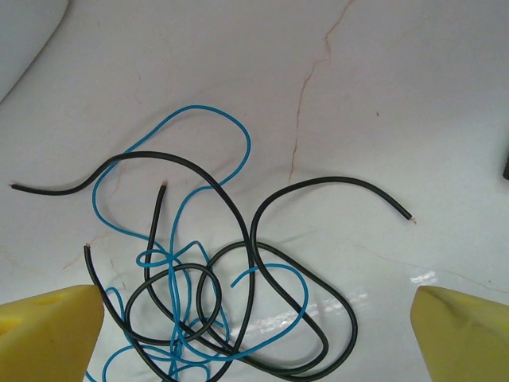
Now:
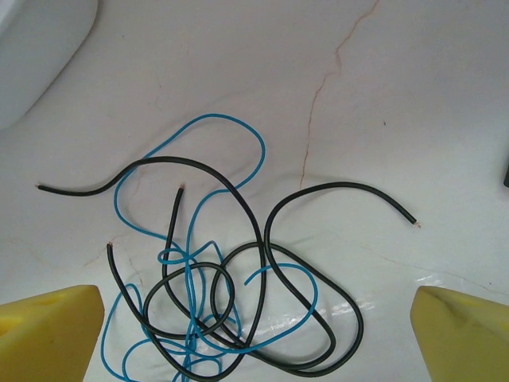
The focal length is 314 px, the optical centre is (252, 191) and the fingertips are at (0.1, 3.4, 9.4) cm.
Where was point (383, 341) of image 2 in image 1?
[379, 343]
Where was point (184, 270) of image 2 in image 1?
[168, 273]
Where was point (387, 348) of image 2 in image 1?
[383, 350]
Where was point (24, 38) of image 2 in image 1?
out of view
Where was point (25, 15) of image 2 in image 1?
out of view
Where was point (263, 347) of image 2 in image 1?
[254, 352]
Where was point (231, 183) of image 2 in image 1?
[215, 179]
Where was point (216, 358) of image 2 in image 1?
[204, 364]
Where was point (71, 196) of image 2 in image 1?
[47, 195]
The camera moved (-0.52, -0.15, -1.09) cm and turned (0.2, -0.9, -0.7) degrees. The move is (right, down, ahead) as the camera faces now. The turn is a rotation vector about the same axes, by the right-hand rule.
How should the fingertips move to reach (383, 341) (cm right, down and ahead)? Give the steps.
Same point in image 1: (379, 343)
Lens distortion: small
Without the rotation = (379, 343) rotated by (-0.2, 0.9, 0.7) degrees = (383, 347)
Shift in y = 347 - 341 = 6 px, too small to triangulate
Depth by eye ~ 19.0 cm
Right of the camera = (x - centre x) * depth / focal length = (383 - 252) * 19.0 / 314 = 7.9 cm
Down from the camera = (y - centre y) * depth / focal length = (341 - 191) * 19.0 / 314 = 9.1 cm
Offset = (right, down, depth) - fingertips = (7.9, 9.1, 19.0) - (0.1, 3.4, 9.4) = (7.8, 5.7, 9.6) cm
Between the fingers? no
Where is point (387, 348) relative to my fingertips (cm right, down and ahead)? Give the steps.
Same point in image 1: (383, 350)
Lens distortion: small
Without the rotation = (383, 350) rotated by (-0.2, 0.9, 0.7) degrees = (387, 354)
Shift in y = 354 - 348 = 6 px, too small to triangulate
Depth by eye ~ 19.0 cm
Right of the camera ~ 8.3 cm
Down from the camera ~ 9.6 cm
Offset = (right, down, depth) - fingertips = (8.3, 9.6, 19.0) - (0.1, 3.4, 9.4) = (8.2, 6.2, 9.6) cm
Between the fingers? no
